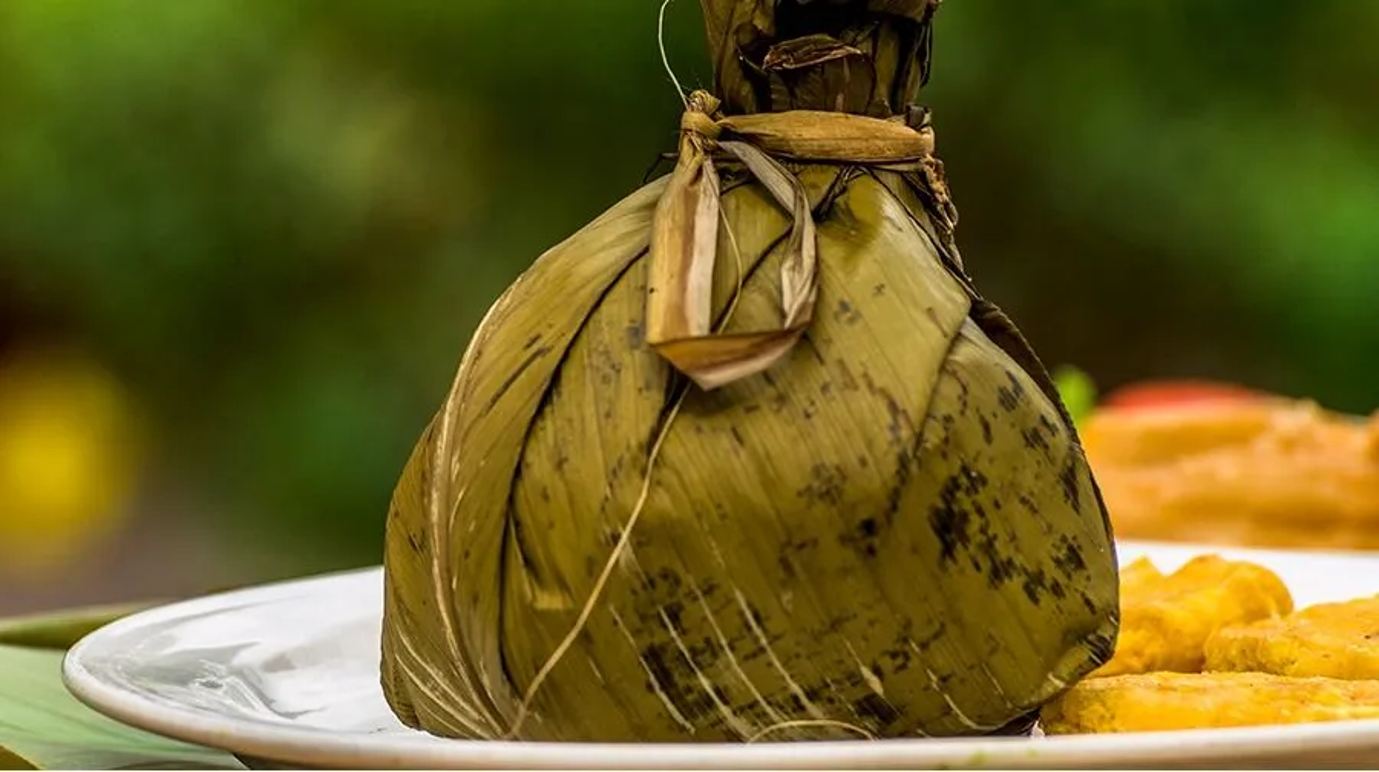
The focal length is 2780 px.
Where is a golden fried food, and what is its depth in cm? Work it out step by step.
Pixel: (1189, 611)
Endpoints: (1093, 673), (1277, 575)
Span in pixels = sqrt((1277 - 1093)^2 + (673 - 575)^2) = 208 px
Physical span ≈ 3.4 cm
Distance = focal length * physical span / span in pixels = 2780 * 3.4 / 208 = 45.4 cm
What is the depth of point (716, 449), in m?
0.38
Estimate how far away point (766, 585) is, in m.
0.38
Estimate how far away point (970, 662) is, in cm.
38.8
